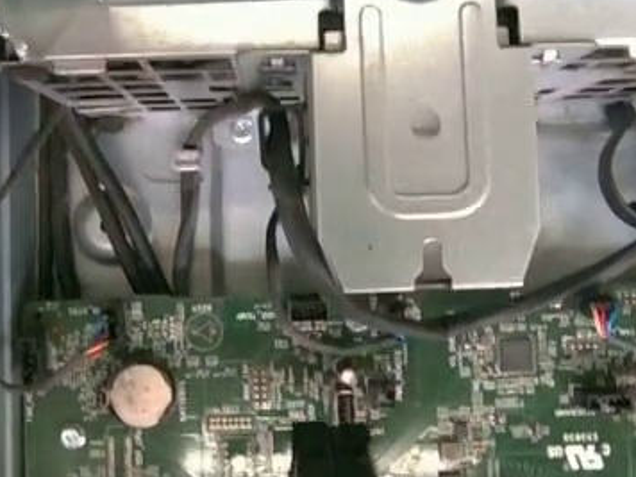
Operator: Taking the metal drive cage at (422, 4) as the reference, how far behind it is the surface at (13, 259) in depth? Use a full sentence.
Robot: Depth-wise, the surface at (13, 259) exceeds the metal drive cage at (422, 4) by 7.4 centimetres.
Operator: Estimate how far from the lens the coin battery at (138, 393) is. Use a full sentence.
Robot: The camera is separated from the coin battery at (138, 393) by 22.8 centimetres.
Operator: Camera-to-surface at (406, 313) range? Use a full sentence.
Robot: The distance between the lens and the surface at (406, 313) is 23.9 centimetres.
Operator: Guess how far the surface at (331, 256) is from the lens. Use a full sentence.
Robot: The photo places the surface at (331, 256) at a depth of 15.3 centimetres.
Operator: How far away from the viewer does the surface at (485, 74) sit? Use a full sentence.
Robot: The camera sees the surface at (485, 74) at a depth of 15.4 centimetres.
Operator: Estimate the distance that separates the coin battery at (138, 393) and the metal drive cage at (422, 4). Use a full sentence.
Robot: The distance separating the coin battery at (138, 393) and the metal drive cage at (422, 4) is roughly 14.9 centimetres.
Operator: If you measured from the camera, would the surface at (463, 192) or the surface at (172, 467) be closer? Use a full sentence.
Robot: The nearer to the camera, of the surface at (463, 192) and the surface at (172, 467), is the surface at (463, 192).
